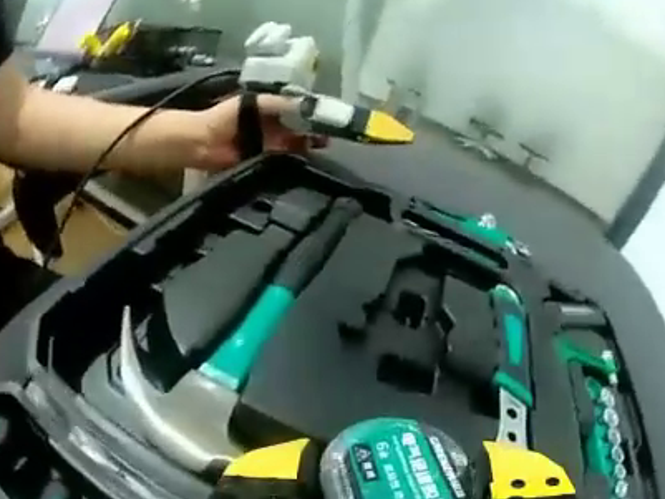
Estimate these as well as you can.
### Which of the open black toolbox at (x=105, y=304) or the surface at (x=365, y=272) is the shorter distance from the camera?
The open black toolbox at (x=105, y=304)

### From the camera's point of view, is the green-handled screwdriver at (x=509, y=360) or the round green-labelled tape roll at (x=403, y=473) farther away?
The green-handled screwdriver

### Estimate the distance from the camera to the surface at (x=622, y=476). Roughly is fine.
12 centimetres

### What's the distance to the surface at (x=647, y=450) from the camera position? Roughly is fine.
14 centimetres

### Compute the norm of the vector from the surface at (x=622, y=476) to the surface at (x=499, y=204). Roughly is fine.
44 centimetres

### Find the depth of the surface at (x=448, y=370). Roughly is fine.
17 centimetres

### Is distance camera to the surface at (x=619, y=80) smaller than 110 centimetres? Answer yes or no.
Yes

